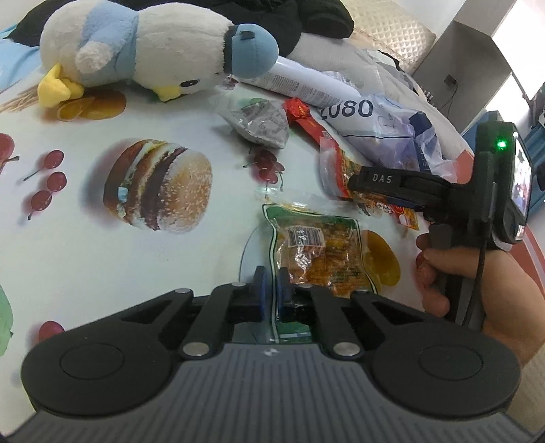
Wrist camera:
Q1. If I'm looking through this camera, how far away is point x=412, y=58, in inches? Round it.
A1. About 57in

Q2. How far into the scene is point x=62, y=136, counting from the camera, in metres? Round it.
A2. About 0.16m

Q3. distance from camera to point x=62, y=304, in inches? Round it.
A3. About 4in

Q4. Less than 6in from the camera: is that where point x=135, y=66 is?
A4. No

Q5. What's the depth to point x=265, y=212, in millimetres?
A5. About 202mm

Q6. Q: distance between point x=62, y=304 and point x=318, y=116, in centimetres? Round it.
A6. About 40cm

